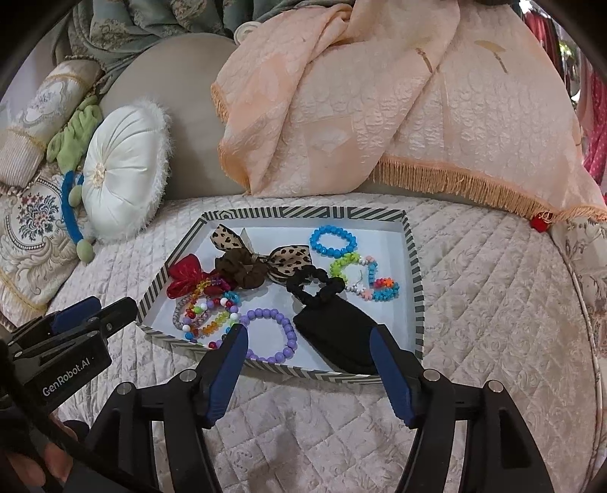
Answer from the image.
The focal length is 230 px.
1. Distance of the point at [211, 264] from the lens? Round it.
~33 centimeters.
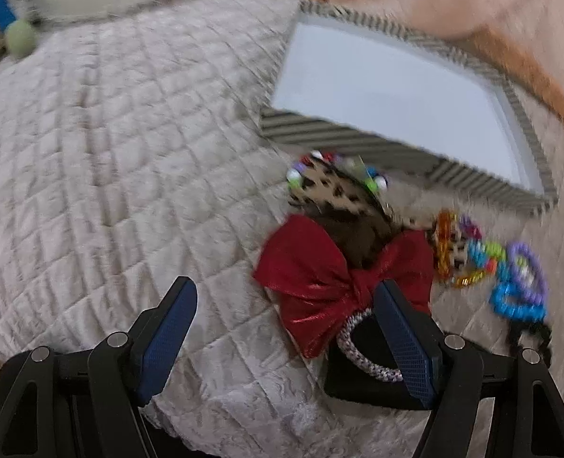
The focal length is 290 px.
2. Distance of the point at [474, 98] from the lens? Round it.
~31 centimeters.
